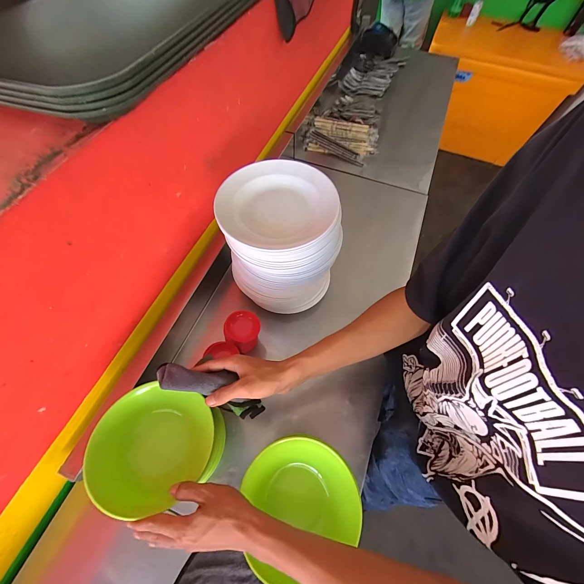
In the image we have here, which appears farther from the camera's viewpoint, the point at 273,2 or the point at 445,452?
the point at 273,2

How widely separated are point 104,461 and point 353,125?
3.942ft

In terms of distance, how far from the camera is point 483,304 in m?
0.257

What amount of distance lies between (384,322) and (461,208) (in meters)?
1.918

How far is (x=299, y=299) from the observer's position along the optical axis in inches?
23.85

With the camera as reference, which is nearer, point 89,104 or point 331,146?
point 89,104

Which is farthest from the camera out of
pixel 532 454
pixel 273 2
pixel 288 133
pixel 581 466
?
pixel 288 133

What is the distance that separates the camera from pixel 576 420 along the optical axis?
0.186 m

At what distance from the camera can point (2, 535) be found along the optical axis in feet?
1.363

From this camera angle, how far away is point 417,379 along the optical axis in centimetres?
45.8

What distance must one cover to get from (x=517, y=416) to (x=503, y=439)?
0.154ft

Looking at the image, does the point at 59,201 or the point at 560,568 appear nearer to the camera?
the point at 560,568

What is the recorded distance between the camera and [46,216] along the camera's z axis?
0.315 m

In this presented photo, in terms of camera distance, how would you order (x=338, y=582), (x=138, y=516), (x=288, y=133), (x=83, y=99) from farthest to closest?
1. (x=288, y=133)
2. (x=138, y=516)
3. (x=83, y=99)
4. (x=338, y=582)

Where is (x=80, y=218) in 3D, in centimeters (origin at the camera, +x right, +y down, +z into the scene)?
(-28.1, -9.8, 35.5)

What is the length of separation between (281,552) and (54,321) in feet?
1.334

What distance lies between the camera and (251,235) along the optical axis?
0.465m

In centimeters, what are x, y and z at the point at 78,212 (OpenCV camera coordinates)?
(-28.0, -10.4, 35.1)

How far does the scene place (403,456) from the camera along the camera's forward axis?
0.553 metres

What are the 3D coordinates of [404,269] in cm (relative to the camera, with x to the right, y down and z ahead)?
(31.7, -6.3, 75.5)

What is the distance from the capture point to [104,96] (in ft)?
1.046

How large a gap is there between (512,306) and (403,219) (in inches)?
26.43

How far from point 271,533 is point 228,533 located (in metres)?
0.051
